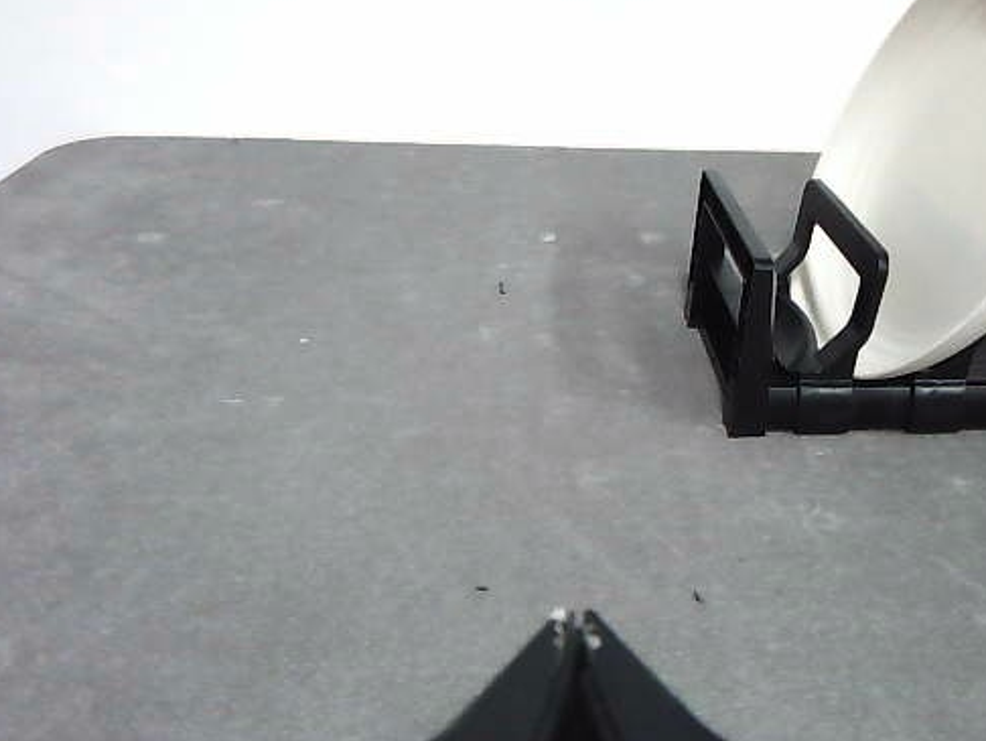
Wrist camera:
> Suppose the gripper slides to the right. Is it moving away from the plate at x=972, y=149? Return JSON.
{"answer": false}
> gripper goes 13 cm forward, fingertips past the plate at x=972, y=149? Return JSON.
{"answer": false}
